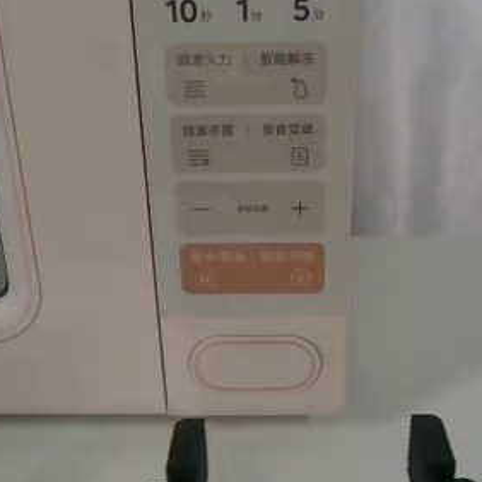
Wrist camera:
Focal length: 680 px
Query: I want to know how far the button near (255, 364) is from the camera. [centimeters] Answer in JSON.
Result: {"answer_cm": 29.1}
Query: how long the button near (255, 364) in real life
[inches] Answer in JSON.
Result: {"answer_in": 2.2}
